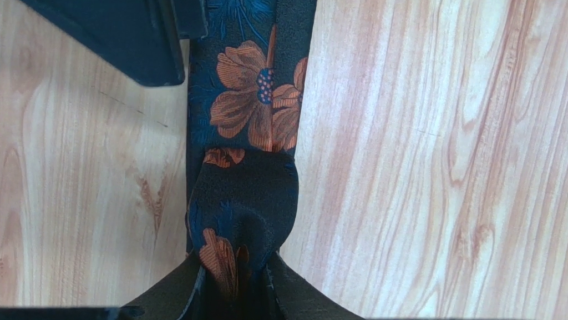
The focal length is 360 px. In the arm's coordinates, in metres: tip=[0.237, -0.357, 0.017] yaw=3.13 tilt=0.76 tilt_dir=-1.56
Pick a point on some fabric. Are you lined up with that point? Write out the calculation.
Fabric: pixel (248, 60)
Where the gripper would land if lowered straight down: (236, 239)
Error right in the image ≈ 0.004 m
Error up in the image ≈ 0.073 m
Image right, in the arm's axes = (cos(yaw), sin(yaw)) = (cos(3.13), sin(3.13)) = (-1.000, 0.012)
Image up, in the arm's axes = (-sin(yaw), cos(yaw)) = (-0.012, -1.000)
Move = error right × image right + error up × image up = 0.004 × (-1.000, 0.012) + 0.073 × (-0.012, -1.000) = (-0.005, -0.073) m
Goal = tip + move = (0.237, -0.357) + (-0.005, -0.073) = (0.232, -0.430) m
Length of the move = √((-0.005)² + (-0.073)²) = 0.073 m
Lined up (within 0.02 m)? 0.073 ≥ 0.02, so no
